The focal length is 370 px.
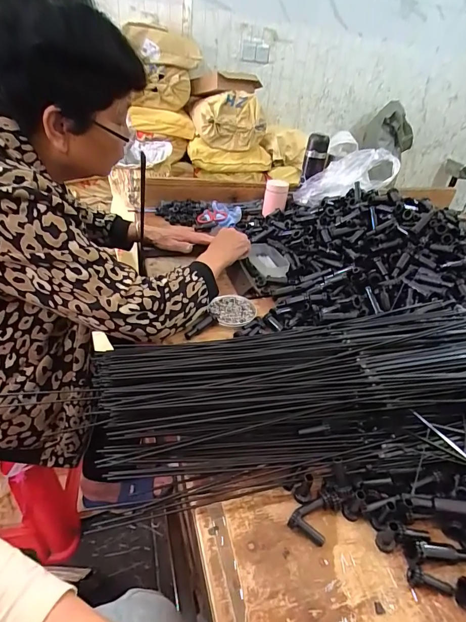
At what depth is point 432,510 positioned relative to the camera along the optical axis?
0.39 m

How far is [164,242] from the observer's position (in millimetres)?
848

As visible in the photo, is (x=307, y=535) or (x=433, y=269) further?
(x=433, y=269)

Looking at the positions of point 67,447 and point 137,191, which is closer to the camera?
point 67,447

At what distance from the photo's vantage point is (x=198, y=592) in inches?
34.49

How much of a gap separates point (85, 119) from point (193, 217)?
508mm

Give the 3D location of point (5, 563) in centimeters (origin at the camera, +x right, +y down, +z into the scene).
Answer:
(-19.8, 21.9, 32.2)

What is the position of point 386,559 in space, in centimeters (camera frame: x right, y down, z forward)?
(15.1, 24.5, 36.6)

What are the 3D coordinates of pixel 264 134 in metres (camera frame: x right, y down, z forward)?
(0.171, -0.951, 2.004)

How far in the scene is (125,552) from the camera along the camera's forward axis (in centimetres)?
101.1

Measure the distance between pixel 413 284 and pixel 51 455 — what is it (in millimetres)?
780

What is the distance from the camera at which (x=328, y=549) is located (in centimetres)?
36.9

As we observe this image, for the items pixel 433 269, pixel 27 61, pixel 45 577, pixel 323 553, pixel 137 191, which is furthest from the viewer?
pixel 137 191

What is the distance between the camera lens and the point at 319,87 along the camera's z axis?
2.40 meters

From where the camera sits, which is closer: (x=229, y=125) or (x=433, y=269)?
(x=433, y=269)

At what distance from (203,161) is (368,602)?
6.576 feet

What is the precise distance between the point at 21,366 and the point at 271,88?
260.0cm

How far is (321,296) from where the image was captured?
0.71 m

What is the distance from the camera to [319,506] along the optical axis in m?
0.40

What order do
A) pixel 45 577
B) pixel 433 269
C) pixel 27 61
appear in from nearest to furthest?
pixel 45 577 → pixel 27 61 → pixel 433 269

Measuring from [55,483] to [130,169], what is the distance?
1410 mm

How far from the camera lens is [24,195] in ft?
1.57

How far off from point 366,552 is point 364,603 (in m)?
0.04
